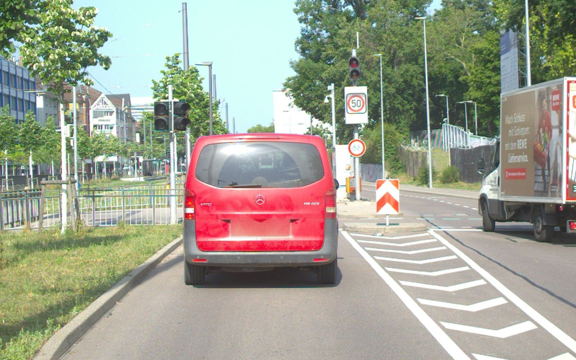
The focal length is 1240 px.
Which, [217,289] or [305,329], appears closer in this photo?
[305,329]

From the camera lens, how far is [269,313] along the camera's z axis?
12.5m

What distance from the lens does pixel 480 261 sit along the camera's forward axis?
18603 millimetres

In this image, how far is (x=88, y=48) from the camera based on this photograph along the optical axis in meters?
25.4

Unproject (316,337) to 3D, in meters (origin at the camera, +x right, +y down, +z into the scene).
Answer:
(0.25, 1.36, 10.79)

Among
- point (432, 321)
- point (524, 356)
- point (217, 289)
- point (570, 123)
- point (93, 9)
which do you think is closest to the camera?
point (524, 356)

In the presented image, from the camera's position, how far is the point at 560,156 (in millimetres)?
22709

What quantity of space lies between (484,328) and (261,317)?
86.5 inches

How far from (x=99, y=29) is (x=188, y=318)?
1431cm

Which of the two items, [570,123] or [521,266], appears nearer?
[521,266]

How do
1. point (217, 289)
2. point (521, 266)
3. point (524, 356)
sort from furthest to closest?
point (521, 266), point (217, 289), point (524, 356)

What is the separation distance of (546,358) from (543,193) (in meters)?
14.5

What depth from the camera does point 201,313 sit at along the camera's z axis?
12.5m

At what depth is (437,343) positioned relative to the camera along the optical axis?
1029 centimetres

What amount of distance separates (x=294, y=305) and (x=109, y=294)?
201 cm

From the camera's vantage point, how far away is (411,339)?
10603 mm

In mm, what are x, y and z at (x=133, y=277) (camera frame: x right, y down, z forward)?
(-1883, 1182, 15100)

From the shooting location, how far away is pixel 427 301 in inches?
529

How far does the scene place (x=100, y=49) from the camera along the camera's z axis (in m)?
25.6

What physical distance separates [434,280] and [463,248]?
558cm

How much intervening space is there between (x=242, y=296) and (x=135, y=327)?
2575 mm

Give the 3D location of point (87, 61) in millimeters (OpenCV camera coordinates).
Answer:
(-4236, -2504, 26218)
